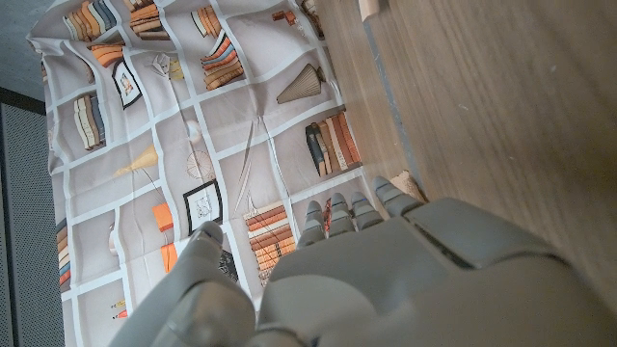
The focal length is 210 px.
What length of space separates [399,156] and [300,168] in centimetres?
28.3

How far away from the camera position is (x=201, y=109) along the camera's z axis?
1.839 feet

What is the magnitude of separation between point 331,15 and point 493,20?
395 mm

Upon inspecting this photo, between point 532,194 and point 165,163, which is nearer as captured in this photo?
point 532,194

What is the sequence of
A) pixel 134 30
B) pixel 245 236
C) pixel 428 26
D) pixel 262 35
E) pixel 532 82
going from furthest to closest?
pixel 134 30
pixel 262 35
pixel 245 236
pixel 428 26
pixel 532 82

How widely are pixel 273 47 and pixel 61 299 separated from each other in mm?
829

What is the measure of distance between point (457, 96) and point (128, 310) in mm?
755

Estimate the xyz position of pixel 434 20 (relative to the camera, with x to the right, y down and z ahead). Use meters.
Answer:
(0.091, -0.101, 0.149)

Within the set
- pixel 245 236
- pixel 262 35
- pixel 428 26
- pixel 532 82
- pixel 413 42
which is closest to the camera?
pixel 532 82

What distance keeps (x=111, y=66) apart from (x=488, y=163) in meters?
0.892

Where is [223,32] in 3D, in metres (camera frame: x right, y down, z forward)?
(-0.227, -0.378, 0.603)

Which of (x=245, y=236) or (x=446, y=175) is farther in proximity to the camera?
(x=245, y=236)

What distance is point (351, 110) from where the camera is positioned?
465 mm

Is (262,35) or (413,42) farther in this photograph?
(262,35)

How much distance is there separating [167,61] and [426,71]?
669 millimetres

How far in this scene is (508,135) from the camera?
117 mm

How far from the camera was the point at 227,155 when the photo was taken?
55.6 cm

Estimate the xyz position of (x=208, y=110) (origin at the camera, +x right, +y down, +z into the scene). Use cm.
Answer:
(-24.9, -16.4, 56.0)

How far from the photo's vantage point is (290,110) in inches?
21.61

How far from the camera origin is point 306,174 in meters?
0.523

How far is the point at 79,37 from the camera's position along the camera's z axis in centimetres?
69.1

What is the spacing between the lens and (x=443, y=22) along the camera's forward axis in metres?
0.141

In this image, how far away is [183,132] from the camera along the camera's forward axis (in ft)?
1.834
